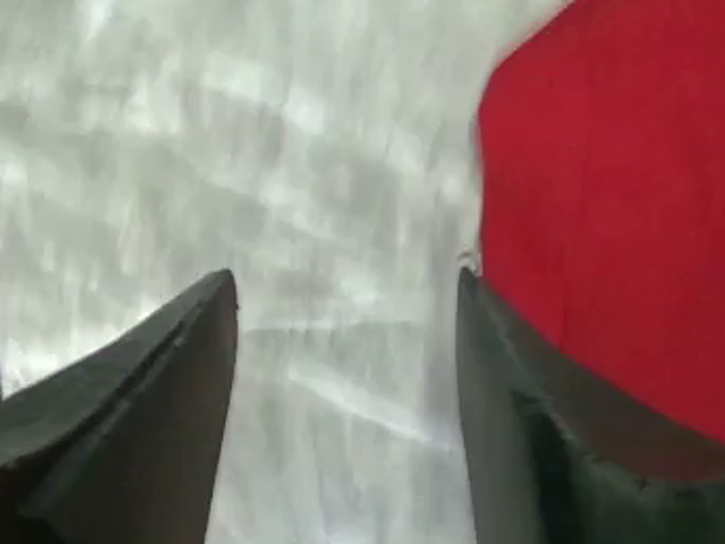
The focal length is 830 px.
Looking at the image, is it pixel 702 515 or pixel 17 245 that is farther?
pixel 17 245

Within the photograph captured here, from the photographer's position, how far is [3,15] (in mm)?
249

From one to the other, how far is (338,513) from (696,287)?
5.44 inches

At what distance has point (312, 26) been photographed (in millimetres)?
235

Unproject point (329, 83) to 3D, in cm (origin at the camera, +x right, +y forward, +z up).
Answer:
(-1.0, 24.0, 5.6)

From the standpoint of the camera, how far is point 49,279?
276 millimetres

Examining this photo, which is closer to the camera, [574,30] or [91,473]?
[91,473]

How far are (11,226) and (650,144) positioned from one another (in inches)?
7.93

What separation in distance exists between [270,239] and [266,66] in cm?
5.3

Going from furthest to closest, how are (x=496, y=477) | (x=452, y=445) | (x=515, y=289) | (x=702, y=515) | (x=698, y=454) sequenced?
(x=452, y=445)
(x=515, y=289)
(x=496, y=477)
(x=698, y=454)
(x=702, y=515)

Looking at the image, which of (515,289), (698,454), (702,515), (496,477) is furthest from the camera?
(515,289)

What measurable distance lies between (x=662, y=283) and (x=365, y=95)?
103 millimetres

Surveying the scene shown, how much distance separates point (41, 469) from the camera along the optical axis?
0.069 meters

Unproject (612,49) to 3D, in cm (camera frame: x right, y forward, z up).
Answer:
(6.9, 22.2, 6.1)

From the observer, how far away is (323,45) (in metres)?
0.236

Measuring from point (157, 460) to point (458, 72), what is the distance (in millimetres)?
163

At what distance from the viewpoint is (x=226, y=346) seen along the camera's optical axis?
0.145 metres

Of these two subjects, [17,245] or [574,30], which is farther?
[17,245]

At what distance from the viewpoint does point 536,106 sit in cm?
23.1

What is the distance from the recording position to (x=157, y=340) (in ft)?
0.364

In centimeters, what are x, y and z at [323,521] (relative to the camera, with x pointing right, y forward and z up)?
(-1.3, 29.0, -8.4)

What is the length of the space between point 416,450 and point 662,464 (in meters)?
0.210

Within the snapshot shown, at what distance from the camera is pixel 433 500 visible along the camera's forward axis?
11.04 inches
